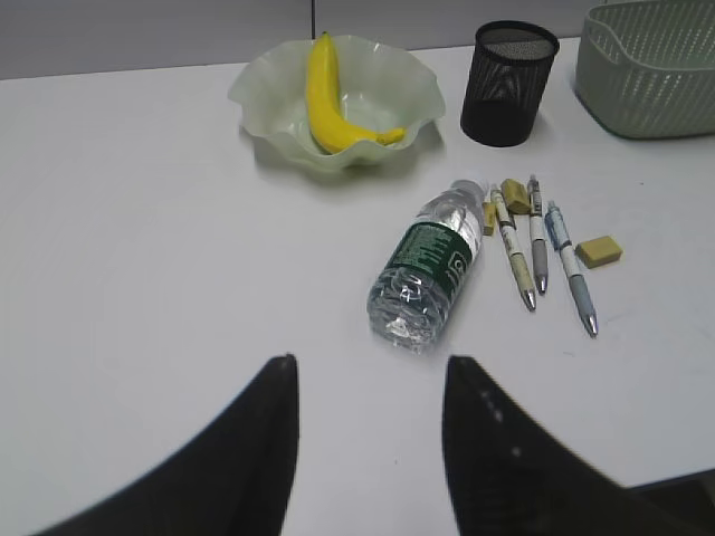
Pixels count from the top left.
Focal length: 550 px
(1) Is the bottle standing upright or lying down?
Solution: Lying down
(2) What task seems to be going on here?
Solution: Sorting or tidying items on a table
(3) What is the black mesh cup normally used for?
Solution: Holding pens and pencils
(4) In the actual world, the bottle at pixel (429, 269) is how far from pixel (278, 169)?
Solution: 8.7 inches.
